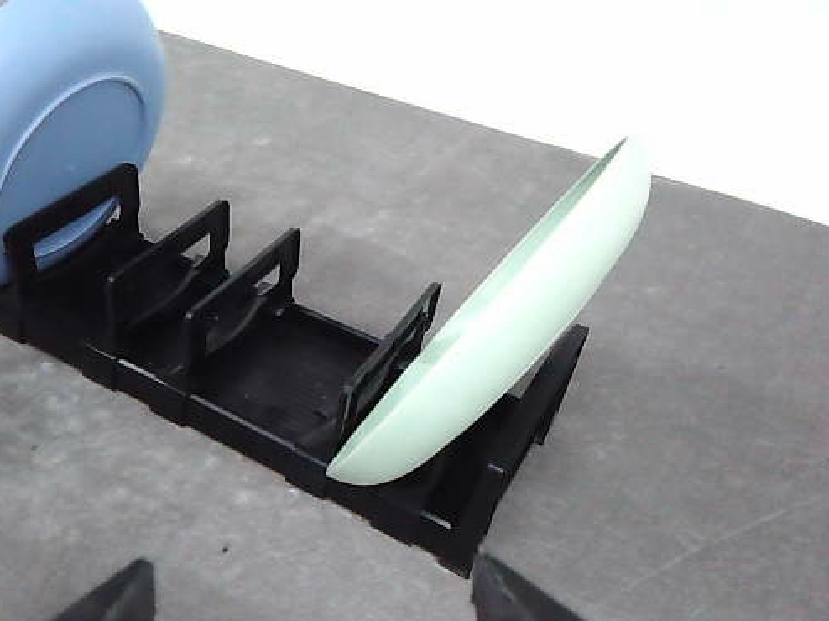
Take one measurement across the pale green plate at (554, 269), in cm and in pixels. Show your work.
Actual span ≈ 16.3 cm
Edges: (362, 485), (646, 169)
Span in the image = √((646 - 362)² + (485 - 169)²) = 425 px
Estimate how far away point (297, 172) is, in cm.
64.3
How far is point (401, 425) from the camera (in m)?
0.281
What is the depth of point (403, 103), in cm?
75.2
